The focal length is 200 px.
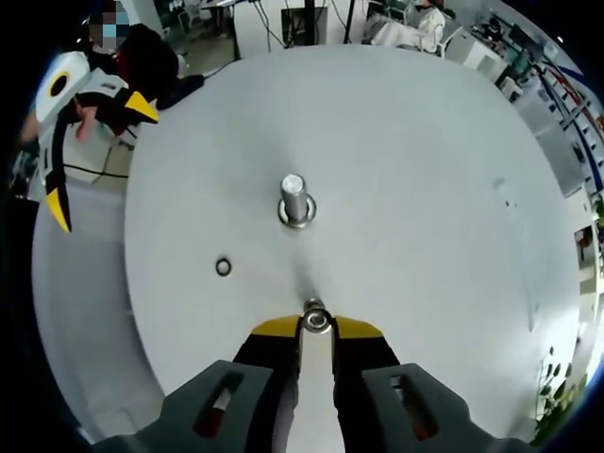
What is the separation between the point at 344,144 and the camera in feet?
0.75

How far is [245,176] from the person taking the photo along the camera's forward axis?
0.22 meters

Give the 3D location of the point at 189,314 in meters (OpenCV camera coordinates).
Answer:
(-0.128, 0.089, 0.174)

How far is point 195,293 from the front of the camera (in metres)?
0.18

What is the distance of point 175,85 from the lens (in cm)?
24.2

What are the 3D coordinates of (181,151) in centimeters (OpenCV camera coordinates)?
(-18.2, -11.5, 22.9)

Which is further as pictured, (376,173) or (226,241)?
(376,173)

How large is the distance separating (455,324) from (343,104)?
1.086ft

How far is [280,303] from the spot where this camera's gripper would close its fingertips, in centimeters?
6.3

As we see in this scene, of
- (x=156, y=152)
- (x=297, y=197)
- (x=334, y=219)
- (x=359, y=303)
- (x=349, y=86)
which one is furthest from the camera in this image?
(x=349, y=86)

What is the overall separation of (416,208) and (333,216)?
0.329ft

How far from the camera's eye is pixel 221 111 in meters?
0.25

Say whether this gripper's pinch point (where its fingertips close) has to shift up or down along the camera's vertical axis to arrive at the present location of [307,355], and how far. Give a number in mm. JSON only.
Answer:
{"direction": "down", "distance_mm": 57}

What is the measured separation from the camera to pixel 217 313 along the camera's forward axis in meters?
0.18

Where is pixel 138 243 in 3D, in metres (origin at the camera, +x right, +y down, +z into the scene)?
(-0.225, 0.016, 0.193)

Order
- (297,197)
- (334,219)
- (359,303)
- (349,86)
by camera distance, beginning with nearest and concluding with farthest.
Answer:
(297,197)
(359,303)
(334,219)
(349,86)

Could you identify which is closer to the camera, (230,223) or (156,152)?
(230,223)

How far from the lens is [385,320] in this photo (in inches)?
6.92

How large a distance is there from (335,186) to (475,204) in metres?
0.21

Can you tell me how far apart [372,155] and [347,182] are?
2.12 inches

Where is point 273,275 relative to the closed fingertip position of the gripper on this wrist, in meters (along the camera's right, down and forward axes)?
(-0.038, -0.020, 0.062)

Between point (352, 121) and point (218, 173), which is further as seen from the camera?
point (352, 121)

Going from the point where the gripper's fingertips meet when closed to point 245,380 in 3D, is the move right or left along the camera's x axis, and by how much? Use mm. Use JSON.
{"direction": "left", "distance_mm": 24}

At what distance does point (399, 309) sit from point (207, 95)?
0.43 m

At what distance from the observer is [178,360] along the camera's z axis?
0.16m

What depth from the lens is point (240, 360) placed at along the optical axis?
0.06m

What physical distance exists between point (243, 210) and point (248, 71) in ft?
0.98
